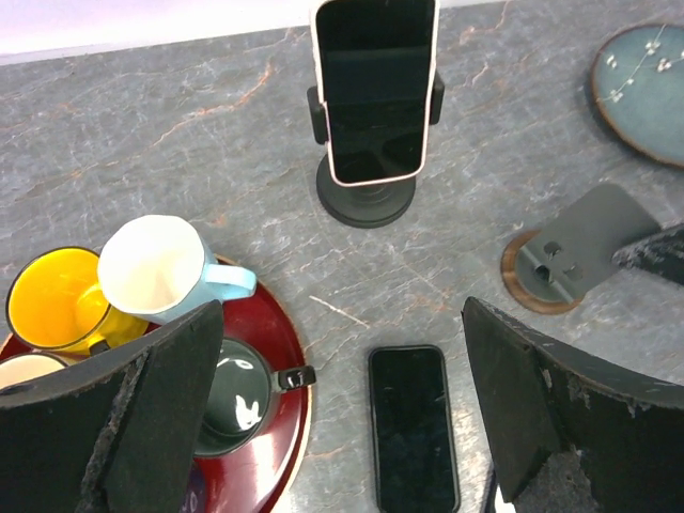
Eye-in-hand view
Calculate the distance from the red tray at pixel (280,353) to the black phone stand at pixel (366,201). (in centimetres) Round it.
18 centimetres
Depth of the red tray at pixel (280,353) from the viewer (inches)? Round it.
16 inches
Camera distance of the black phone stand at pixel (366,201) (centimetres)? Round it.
45 centimetres
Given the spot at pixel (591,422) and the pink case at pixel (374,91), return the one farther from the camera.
The pink case at pixel (374,91)
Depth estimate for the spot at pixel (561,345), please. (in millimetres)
100 millimetres
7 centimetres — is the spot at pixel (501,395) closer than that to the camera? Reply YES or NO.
NO
